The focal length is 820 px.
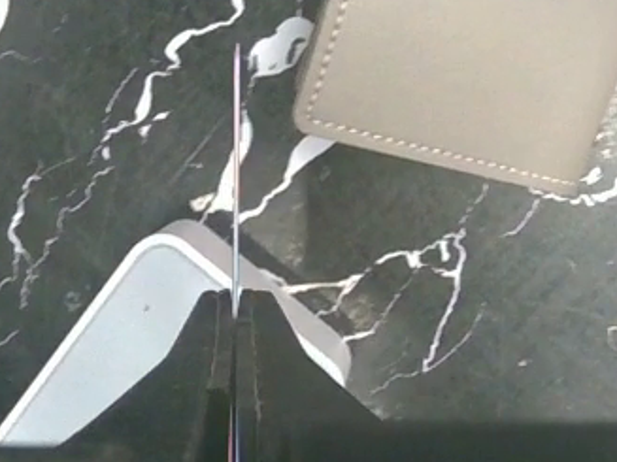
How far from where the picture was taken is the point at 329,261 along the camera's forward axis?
9.19 inches

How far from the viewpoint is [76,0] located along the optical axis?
0.749ft

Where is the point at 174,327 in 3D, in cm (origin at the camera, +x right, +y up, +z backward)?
(-3.7, -2.6, -22.0)

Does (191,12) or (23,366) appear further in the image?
(23,366)

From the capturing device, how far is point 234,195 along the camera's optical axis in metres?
0.233

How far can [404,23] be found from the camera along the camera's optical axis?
18.0 centimetres

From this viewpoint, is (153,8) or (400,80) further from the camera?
(153,8)

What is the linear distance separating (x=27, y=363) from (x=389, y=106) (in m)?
0.144

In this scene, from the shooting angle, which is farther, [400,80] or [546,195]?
[546,195]

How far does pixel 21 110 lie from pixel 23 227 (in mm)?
36

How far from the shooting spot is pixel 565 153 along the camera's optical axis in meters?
0.204

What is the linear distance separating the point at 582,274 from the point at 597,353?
0.022 m

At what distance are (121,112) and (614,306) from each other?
146 millimetres

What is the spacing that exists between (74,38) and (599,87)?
0.142m

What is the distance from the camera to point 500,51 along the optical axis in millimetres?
189

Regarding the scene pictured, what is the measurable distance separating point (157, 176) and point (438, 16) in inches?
3.77

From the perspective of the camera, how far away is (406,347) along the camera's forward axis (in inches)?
9.26

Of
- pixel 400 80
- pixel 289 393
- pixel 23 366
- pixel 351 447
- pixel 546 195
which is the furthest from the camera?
pixel 23 366

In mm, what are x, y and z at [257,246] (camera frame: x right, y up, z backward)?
(-15, -4, -235)

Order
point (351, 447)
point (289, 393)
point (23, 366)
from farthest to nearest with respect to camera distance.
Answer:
point (23, 366) → point (289, 393) → point (351, 447)

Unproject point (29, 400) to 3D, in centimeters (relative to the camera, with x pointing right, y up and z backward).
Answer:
(-8.1, -4.9, -23.1)

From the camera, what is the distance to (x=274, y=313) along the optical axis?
0.414ft

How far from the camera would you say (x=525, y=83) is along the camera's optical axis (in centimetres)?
19.4
